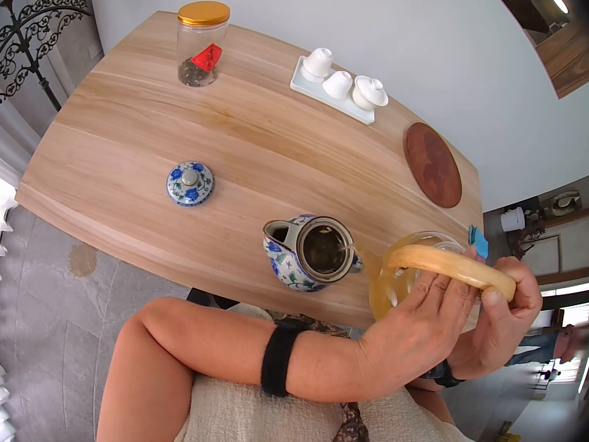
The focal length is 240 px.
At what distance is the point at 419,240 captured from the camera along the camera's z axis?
247 mm

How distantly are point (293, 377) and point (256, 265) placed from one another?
0.683 ft

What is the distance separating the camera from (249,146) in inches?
15.19

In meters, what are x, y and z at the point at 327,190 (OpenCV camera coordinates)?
(0.059, -0.054, 0.423)

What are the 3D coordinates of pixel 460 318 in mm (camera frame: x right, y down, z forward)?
(143, 82, 154)

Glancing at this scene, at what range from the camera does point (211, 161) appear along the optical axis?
0.36m

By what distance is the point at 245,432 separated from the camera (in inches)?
4.82

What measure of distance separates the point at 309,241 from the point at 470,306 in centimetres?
21.9

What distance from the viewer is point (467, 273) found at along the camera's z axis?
141mm

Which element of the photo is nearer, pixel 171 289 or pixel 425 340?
pixel 425 340

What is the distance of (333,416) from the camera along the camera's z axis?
16.0 cm

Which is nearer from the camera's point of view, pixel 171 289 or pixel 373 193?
pixel 373 193

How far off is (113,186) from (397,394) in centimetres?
47.3

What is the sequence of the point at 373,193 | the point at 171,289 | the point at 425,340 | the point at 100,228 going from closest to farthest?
the point at 425,340
the point at 100,228
the point at 373,193
the point at 171,289

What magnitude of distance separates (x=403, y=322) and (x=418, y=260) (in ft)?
0.16

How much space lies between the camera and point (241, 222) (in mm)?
353

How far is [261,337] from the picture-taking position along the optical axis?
0.18 metres

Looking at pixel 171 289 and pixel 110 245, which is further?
pixel 171 289

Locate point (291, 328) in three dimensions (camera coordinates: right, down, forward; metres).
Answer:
(-0.001, 0.088, 0.182)

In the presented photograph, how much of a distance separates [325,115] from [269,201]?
235mm

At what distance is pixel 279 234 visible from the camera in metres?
0.29

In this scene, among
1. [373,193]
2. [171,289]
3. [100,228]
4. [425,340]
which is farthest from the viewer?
[171,289]

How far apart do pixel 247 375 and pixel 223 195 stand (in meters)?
0.26
